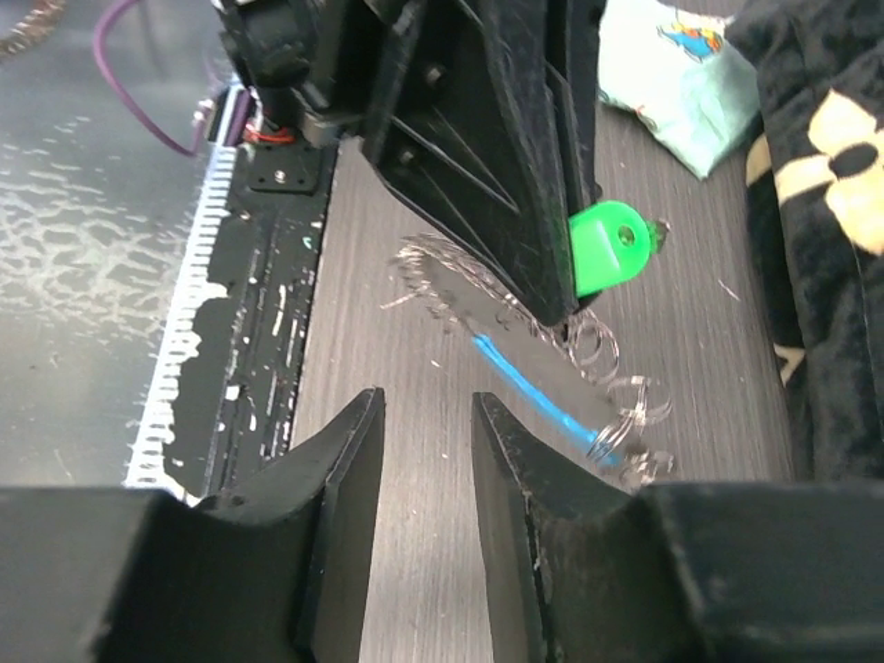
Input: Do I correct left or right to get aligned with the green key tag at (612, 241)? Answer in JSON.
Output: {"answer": "right"}
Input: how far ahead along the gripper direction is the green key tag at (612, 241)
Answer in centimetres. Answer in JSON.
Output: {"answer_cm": 3.2}
